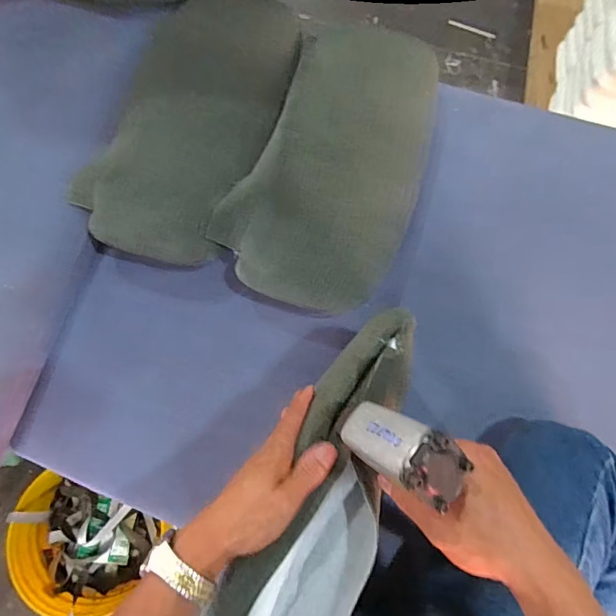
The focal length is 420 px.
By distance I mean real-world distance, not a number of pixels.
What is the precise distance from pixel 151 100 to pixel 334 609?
0.63m

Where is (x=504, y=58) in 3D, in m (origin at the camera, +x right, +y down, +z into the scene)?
(0.722, -0.916, 1.551)

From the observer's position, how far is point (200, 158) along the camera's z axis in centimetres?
59.7

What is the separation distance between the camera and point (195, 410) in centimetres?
58.6

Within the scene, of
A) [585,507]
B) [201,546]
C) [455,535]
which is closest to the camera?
[455,535]

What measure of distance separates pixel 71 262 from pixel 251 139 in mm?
310

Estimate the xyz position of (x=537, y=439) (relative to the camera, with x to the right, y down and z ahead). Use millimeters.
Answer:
(271, 156, 498)

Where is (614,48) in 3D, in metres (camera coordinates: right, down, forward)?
(0.774, -0.655, 1.065)

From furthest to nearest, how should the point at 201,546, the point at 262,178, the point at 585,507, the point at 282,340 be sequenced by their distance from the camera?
the point at 282,340
the point at 262,178
the point at 585,507
the point at 201,546

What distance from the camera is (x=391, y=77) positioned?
627 millimetres

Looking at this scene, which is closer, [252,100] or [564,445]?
[564,445]

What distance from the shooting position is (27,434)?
566 millimetres

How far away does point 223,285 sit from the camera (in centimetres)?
60.0

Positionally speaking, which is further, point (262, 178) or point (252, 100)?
point (252, 100)

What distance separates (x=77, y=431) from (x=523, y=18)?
1.89m

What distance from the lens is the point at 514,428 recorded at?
531mm

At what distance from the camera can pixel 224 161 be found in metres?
0.60

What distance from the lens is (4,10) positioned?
65.7cm

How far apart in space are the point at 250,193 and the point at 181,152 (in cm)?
13.6

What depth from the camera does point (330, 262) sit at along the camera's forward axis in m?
0.56

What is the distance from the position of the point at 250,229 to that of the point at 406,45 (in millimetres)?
385

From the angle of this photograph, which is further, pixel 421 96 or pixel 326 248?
pixel 421 96

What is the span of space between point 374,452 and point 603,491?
0.32 m
